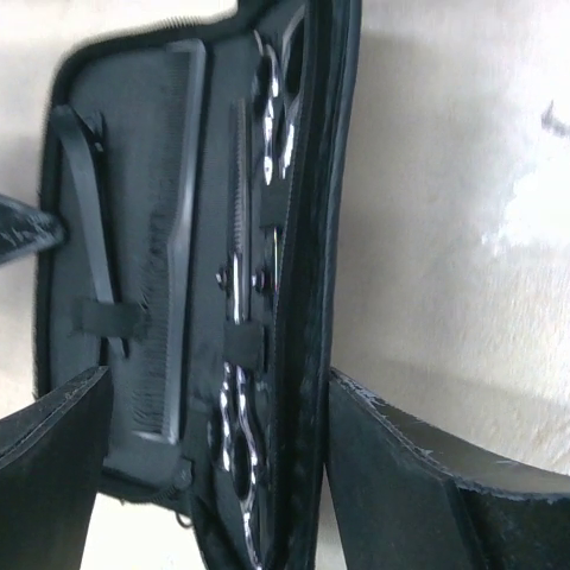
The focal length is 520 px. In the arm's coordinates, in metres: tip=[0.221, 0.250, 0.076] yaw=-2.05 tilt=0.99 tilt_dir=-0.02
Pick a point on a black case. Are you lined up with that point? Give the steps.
Black case: at (139, 177)
Spot straight below the gripper: (269, 371)
Offset right in the image ≈ -0.072 m
Offset up in the image ≈ 0.081 m
Image right, in the arm's axes = (cos(yaw), sin(yaw)) = (cos(-2.05), sin(-2.05)) = (-0.461, -0.887)
Image up, in the arm's axes = (-sin(yaw), cos(yaw)) = (0.887, -0.461)
Move = offset right · image right + offset up · image up = -0.072 · (-0.461, -0.887) + 0.081 · (0.887, -0.461) = (0.105, 0.027) m
New position = tip + move = (0.221, 0.250) + (0.105, 0.027) = (0.326, 0.277) m
Distance to move = √(0.105² + 0.027²) = 0.108 m
Lined up (within 0.02 m)? 0.108 ≥ 0.02, so no
